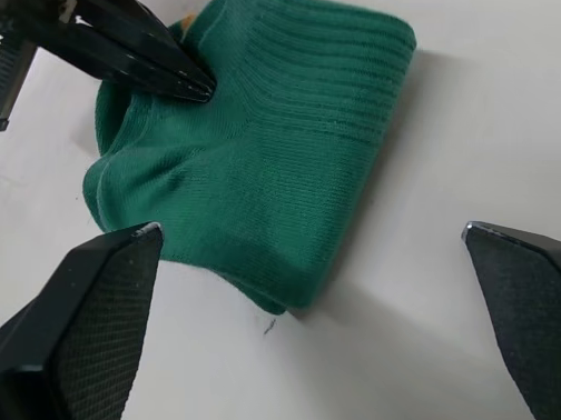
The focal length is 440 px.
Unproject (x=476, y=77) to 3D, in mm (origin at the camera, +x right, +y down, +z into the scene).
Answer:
(54, -37, 118)

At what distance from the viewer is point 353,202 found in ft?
0.383

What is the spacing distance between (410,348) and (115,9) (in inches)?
5.67

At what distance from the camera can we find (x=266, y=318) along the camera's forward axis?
131 millimetres

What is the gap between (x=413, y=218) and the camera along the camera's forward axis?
0.377ft

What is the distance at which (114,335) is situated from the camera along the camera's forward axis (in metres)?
0.074

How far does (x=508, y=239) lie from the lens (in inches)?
3.31

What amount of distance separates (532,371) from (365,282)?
0.150 feet

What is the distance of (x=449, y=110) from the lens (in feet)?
0.392

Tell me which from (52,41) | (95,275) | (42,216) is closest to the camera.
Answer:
(95,275)

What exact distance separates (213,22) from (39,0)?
60 mm

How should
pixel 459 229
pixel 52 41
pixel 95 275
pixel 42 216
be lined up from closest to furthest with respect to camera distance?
pixel 95 275 → pixel 459 229 → pixel 52 41 → pixel 42 216

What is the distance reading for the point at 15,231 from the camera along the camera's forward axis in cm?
23.4

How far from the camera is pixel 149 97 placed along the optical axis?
0.172 metres

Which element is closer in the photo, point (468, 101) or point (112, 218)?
point (468, 101)

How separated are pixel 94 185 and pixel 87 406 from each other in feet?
0.382

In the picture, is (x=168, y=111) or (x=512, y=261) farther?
(x=168, y=111)

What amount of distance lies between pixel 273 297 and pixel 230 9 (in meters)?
0.103

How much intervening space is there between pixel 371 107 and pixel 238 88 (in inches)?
2.12

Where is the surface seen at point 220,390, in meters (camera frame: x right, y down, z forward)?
(-0.018, 0.054, 0.132)

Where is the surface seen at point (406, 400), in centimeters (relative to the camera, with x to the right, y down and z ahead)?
(2.9, 4.4, 10.2)

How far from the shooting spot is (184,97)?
0.528ft
